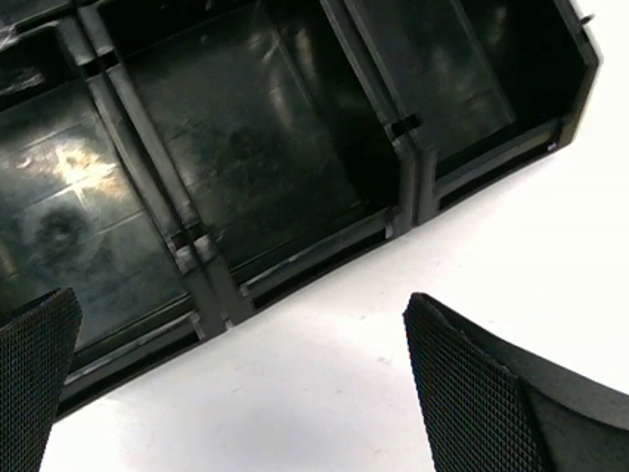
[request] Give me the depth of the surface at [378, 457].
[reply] 14.5 in
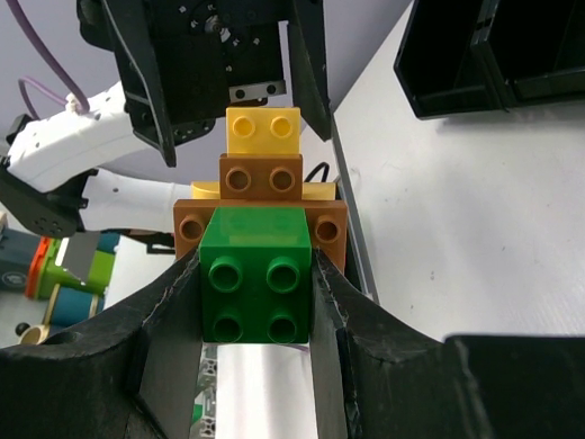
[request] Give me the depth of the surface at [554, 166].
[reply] 14.2 in
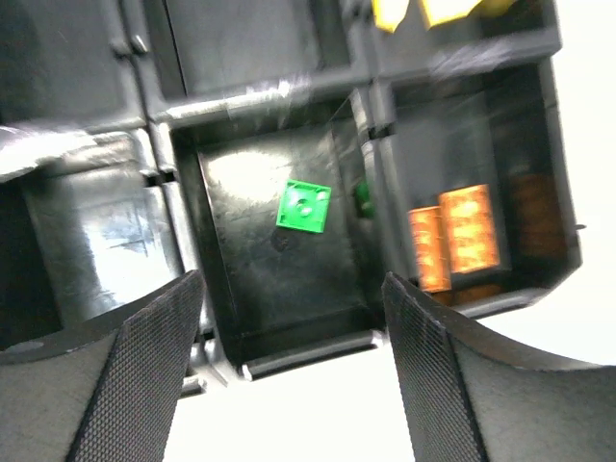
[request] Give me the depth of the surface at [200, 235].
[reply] 9.0 in
